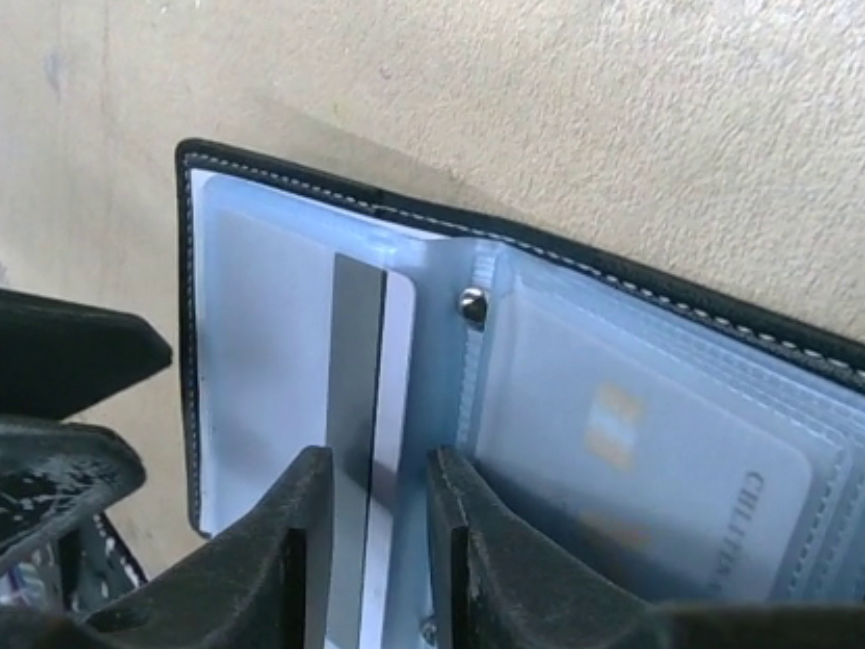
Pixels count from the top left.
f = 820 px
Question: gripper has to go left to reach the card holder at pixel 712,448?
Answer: No.

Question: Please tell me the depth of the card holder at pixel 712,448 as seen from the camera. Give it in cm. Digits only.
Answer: 10.3

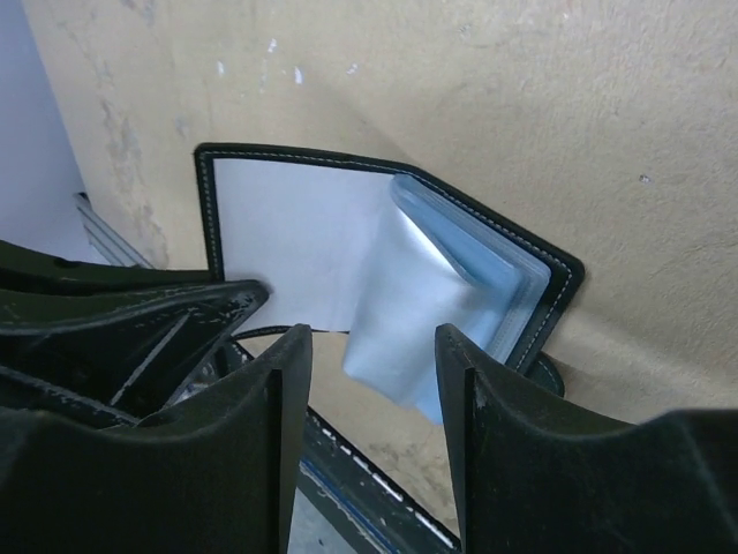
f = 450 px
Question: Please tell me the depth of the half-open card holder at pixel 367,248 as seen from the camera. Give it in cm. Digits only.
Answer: 19.6

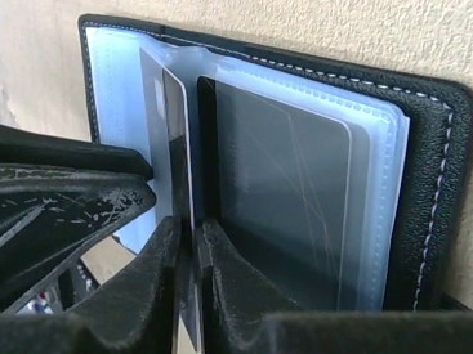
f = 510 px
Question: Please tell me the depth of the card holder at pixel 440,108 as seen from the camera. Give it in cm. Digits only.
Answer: 8.4

